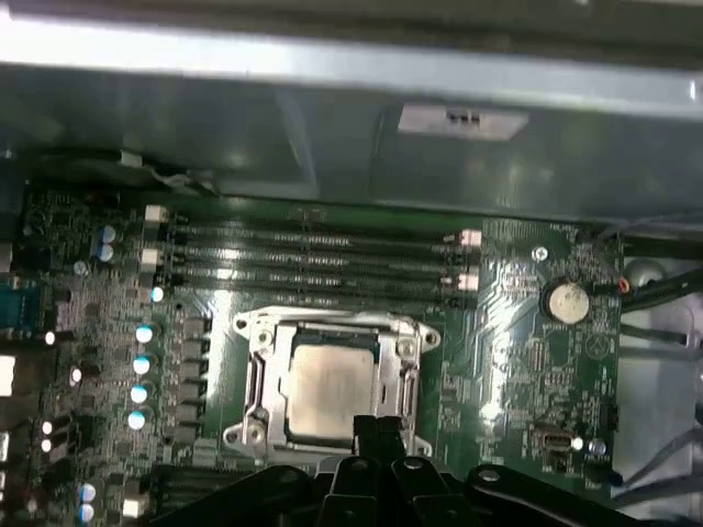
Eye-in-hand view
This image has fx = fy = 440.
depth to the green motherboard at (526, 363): 0.217 m
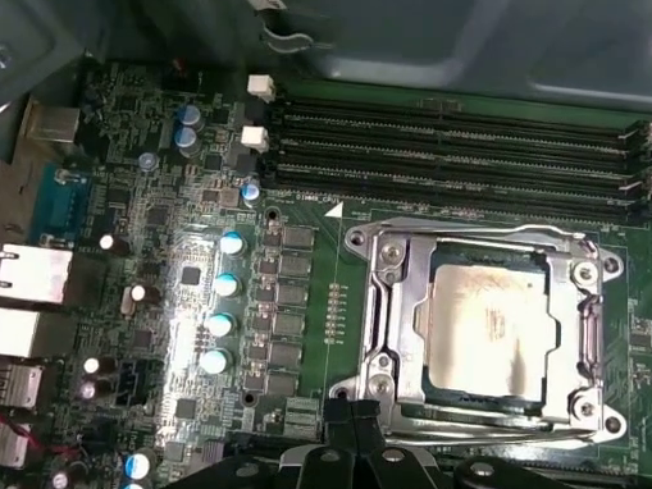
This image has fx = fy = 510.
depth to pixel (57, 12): 0.134 m
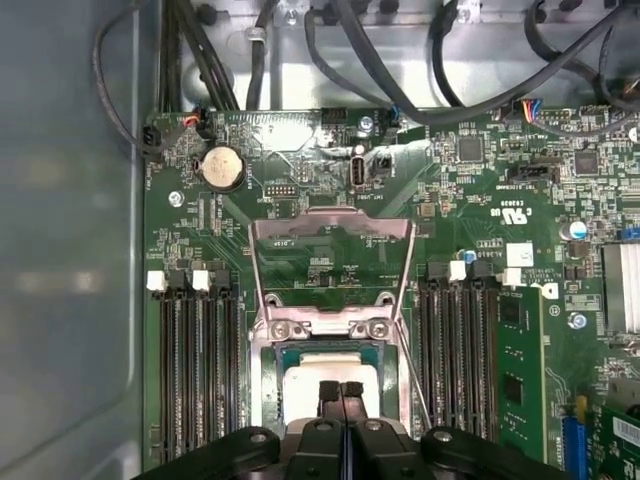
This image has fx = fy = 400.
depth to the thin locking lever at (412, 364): 0.188 m
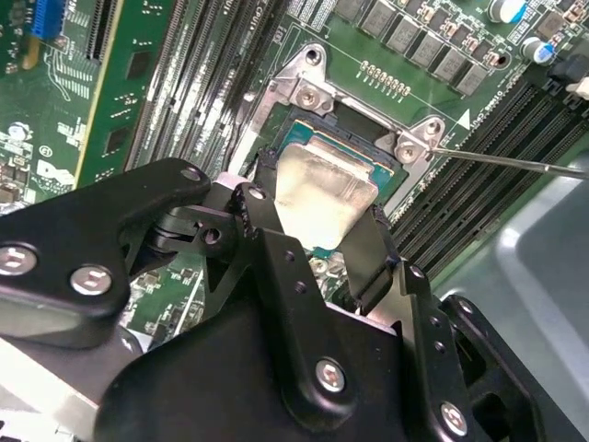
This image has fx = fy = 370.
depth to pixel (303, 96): 0.136 m
